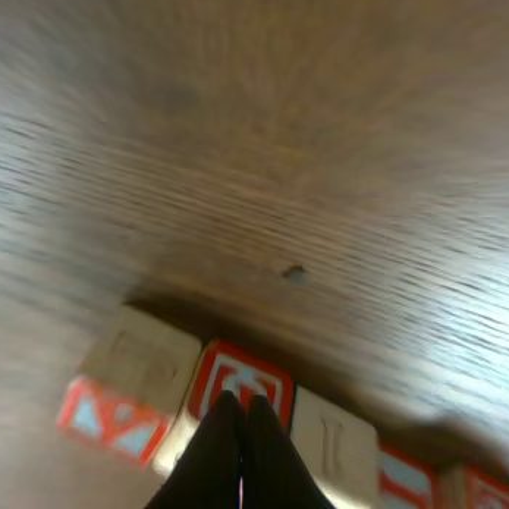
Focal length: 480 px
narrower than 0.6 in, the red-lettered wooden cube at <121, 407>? No.
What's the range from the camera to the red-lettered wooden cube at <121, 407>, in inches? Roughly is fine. 5 in.
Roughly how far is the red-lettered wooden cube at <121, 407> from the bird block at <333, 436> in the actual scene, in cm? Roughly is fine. 6 cm.
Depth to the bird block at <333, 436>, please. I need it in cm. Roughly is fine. 14 cm.
